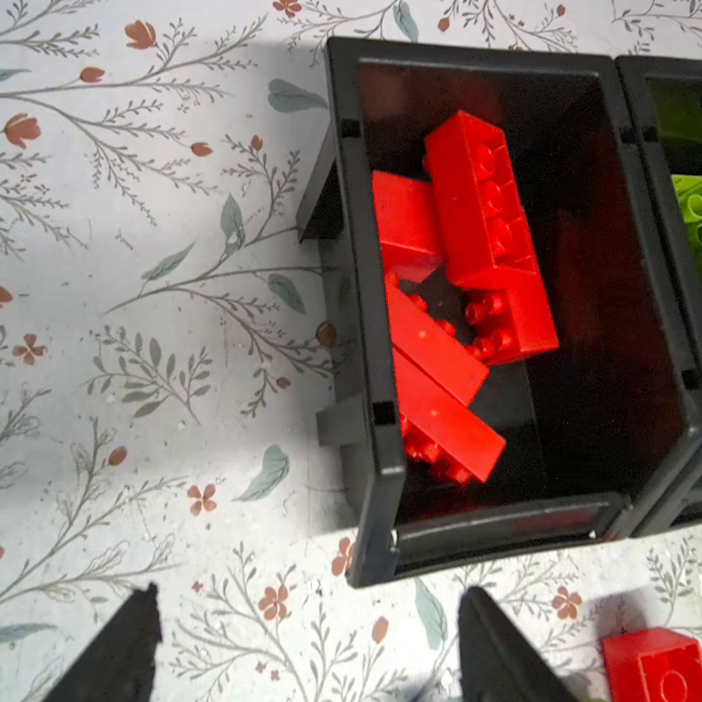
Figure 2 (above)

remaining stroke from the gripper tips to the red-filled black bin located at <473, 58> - 14 cm
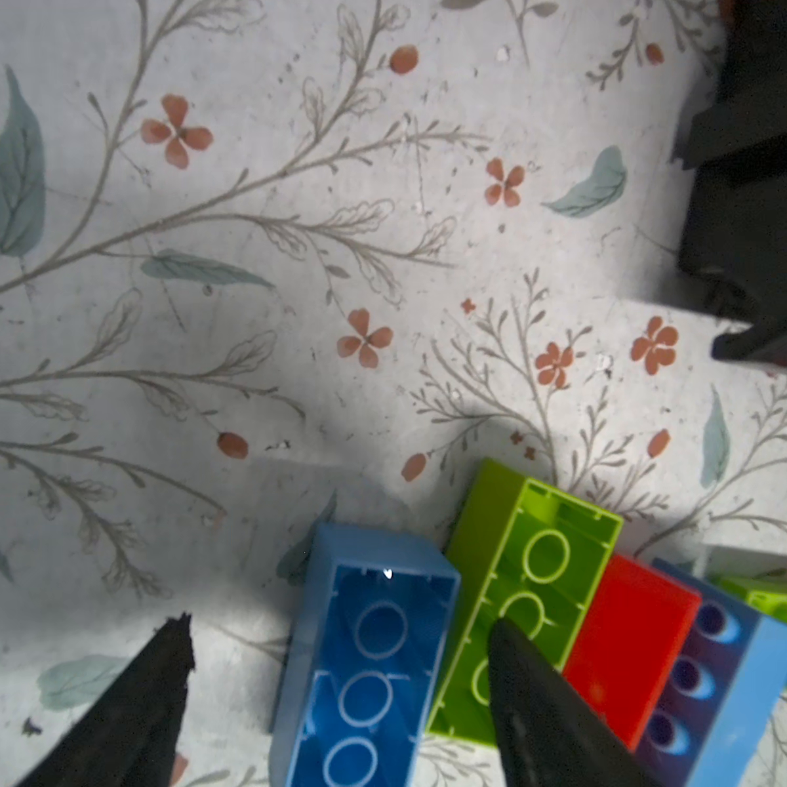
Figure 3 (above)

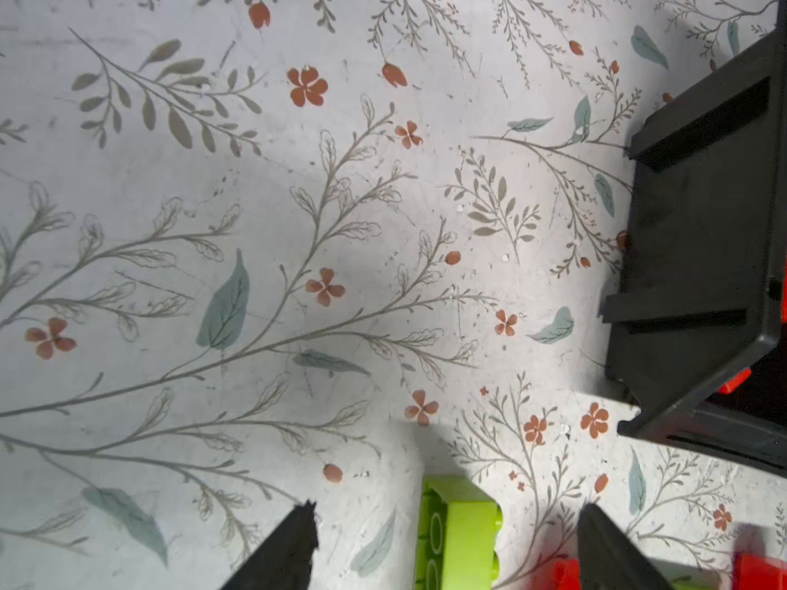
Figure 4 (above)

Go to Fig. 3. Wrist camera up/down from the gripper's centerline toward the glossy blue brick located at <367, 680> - down
